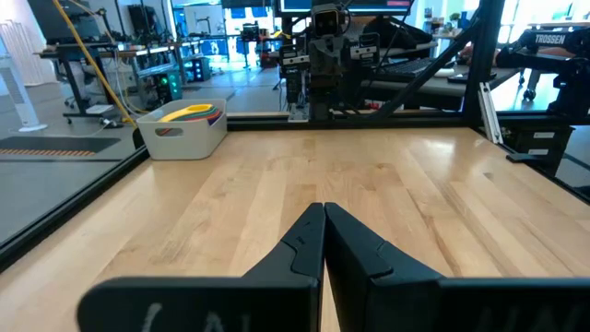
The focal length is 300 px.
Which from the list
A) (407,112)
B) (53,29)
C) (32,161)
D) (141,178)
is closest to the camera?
(141,178)

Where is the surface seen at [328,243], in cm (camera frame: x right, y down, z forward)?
(0.9, 2.2, 8.8)

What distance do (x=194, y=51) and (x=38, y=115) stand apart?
2.350m

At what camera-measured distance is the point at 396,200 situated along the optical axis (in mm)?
435

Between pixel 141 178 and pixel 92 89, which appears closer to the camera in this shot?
pixel 141 178

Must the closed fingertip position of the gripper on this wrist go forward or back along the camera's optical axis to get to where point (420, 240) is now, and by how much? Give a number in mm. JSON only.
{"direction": "forward", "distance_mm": 245}

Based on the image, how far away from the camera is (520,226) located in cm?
36.8

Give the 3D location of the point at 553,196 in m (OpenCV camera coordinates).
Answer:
(0.371, 0.041, 0.427)

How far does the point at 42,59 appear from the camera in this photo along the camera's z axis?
4.098 meters

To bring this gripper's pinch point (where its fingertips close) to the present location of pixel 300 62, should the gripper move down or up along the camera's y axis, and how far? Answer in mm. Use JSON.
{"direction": "up", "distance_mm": 220}

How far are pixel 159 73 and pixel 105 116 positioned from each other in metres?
1.002

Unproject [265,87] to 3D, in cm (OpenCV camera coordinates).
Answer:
(-46.0, -118.6, 434.0)

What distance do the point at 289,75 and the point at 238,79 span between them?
4601mm

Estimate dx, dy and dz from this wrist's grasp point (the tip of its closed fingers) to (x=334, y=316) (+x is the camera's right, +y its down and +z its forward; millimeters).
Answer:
(23, 113, 156)

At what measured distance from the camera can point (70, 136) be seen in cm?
354.2

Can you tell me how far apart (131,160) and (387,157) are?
49.5cm

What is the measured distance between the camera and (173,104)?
705mm

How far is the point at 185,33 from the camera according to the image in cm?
440.9

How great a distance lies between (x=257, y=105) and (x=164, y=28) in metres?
2.029

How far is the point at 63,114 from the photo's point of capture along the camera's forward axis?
4236 millimetres

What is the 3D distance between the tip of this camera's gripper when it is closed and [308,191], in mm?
359

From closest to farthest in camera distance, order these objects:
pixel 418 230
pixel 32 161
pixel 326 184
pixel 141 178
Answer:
1. pixel 418 230
2. pixel 326 184
3. pixel 141 178
4. pixel 32 161

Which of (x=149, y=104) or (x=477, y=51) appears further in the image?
(x=149, y=104)

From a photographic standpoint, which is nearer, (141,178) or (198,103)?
(141,178)

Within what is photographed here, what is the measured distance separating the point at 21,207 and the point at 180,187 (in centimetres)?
239.9

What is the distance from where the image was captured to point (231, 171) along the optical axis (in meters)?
0.547

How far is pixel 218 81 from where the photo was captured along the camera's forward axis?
4.848m
